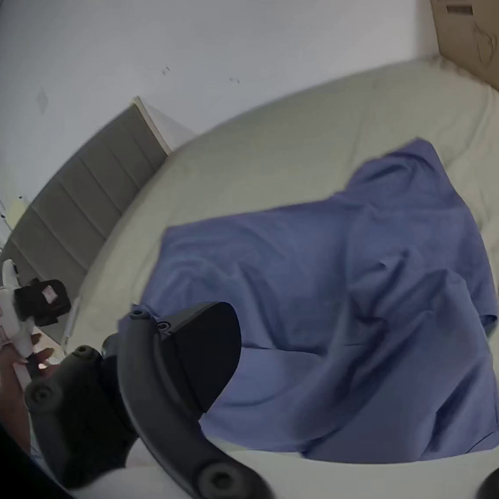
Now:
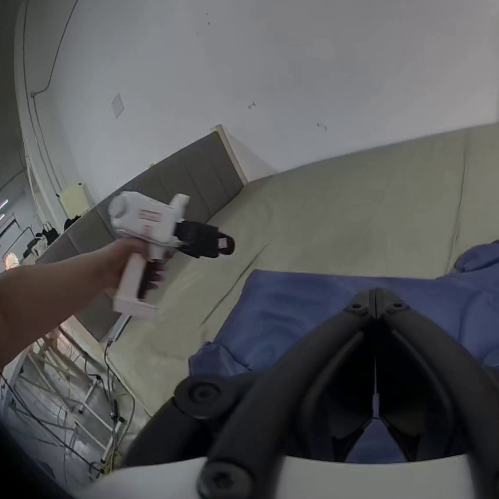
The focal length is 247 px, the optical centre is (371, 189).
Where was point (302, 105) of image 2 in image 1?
[214, 62]
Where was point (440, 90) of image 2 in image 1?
[351, 31]
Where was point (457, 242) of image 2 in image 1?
[351, 165]
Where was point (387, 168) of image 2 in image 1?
[296, 111]
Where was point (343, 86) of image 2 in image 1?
[253, 36]
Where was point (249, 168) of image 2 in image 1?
[171, 136]
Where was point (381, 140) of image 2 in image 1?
[294, 86]
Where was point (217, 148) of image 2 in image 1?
[137, 122]
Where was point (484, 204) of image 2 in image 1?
[383, 128]
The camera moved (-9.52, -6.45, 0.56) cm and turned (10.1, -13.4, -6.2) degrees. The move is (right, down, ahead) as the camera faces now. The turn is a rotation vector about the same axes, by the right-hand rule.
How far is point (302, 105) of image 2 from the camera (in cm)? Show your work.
Same point in image 1: (214, 62)
Lens distortion: too large to triangulate
Depth ≈ 110.7 cm
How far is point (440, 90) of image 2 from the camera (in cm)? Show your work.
Same point in image 1: (351, 31)
Lens distortion: too large to triangulate
Depth ≈ 98.4 cm
